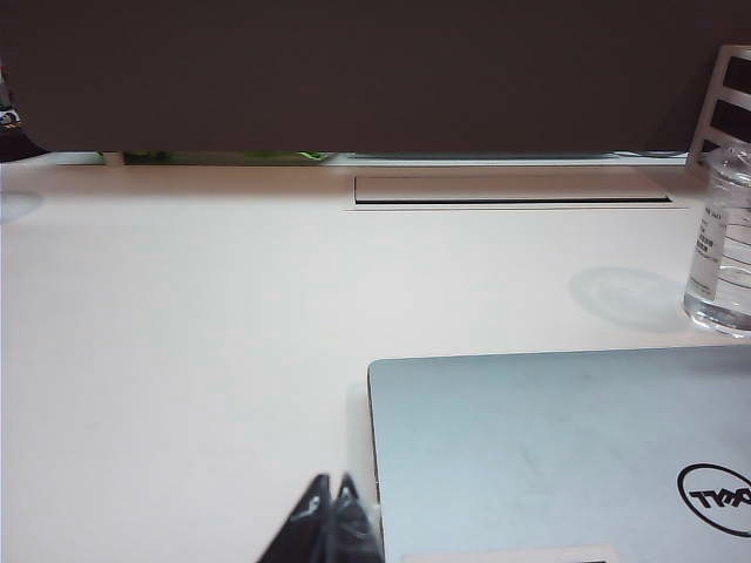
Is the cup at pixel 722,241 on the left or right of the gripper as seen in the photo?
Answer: right
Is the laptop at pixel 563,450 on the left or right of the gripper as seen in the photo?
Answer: right
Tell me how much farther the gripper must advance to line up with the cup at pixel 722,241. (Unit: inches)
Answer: ~10.8 inches
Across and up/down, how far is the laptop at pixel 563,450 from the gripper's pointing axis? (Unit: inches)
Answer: right: 3.9 inches, down: 4.9 inches
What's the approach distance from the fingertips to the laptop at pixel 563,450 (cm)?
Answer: ~13.1 centimetres
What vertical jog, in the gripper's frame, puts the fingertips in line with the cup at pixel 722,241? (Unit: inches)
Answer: down: 2.9 inches
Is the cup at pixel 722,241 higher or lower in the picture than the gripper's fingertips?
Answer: higher
